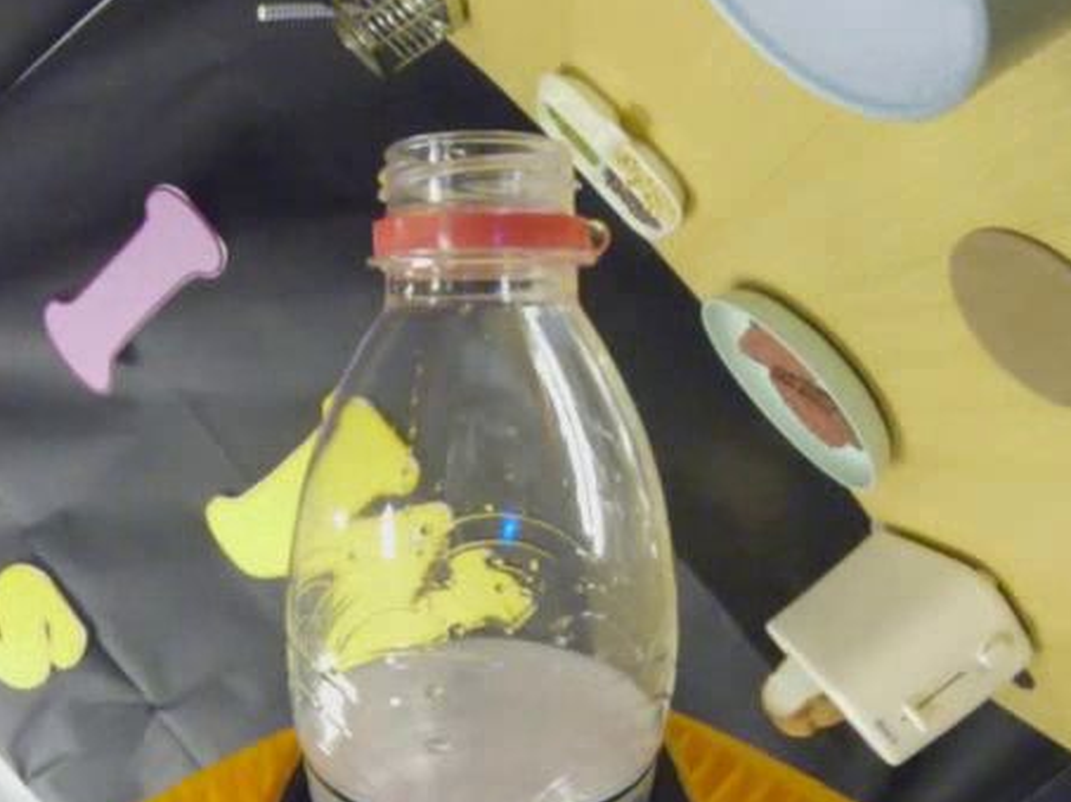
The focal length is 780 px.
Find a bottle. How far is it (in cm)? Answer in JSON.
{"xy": [483, 573], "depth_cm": 9.6}
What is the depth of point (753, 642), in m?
0.786
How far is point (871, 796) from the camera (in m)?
0.775
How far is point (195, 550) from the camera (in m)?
0.958
